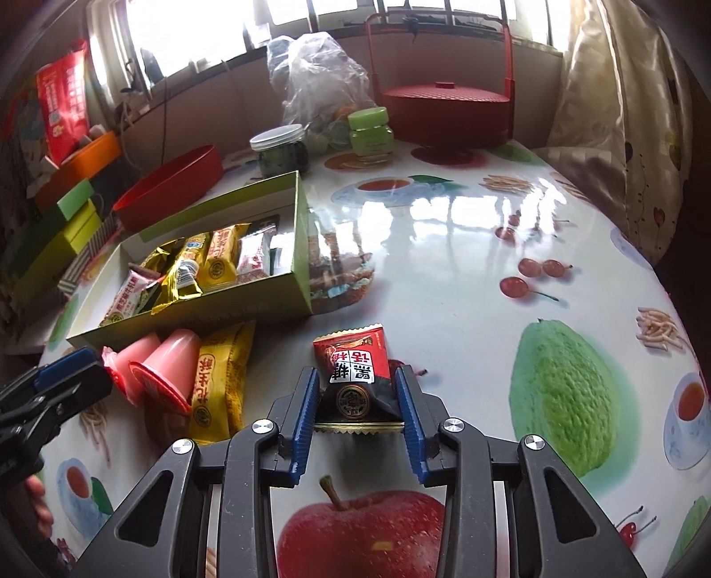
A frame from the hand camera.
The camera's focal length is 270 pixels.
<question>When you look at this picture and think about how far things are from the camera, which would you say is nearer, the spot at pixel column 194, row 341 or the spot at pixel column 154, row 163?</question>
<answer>The spot at pixel column 194, row 341.</answer>
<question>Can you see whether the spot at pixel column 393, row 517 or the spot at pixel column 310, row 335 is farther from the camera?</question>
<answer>The spot at pixel column 310, row 335.</answer>
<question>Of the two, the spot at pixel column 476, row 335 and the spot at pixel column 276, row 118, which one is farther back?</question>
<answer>The spot at pixel column 276, row 118.</answer>
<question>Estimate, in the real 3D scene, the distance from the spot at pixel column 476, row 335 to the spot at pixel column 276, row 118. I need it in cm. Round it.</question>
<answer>57 cm.</answer>
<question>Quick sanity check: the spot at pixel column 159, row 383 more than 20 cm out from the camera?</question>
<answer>No.</answer>
